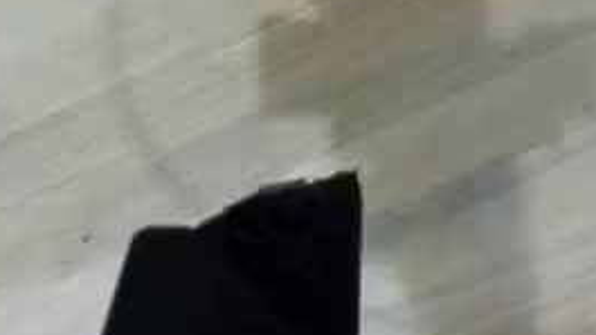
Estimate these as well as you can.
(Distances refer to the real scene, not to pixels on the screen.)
<question>What's the as-the-crow-flies distance from pixel [300, 131] to pixel [320, 127]?</question>
<answer>Roughly 1.2 centimetres.</answer>
<question>Estimate the camera's range to pixel [145, 183].</question>
<answer>Roughly 49.8 centimetres.</answer>
<question>How far away from the viewer does pixel [320, 127] sit?</question>
<answer>Roughly 48.5 centimetres.</answer>
